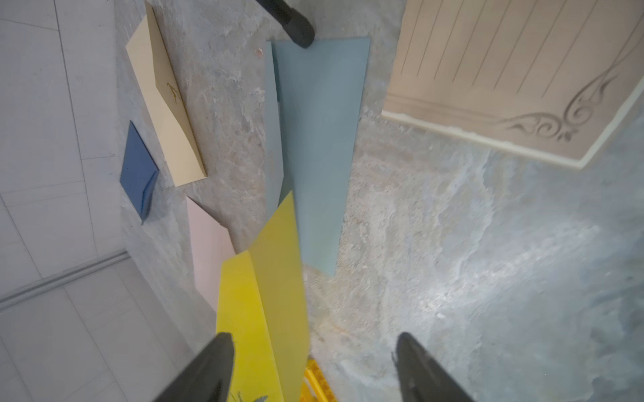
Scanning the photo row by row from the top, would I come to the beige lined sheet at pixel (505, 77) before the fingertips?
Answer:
yes
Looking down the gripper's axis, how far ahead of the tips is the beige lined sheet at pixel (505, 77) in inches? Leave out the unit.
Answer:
3.9
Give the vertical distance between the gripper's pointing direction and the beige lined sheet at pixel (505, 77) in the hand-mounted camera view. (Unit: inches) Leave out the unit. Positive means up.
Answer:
3.8
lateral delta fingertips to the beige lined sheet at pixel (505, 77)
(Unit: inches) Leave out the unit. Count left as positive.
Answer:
-4.7
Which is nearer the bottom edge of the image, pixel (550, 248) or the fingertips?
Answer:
the fingertips
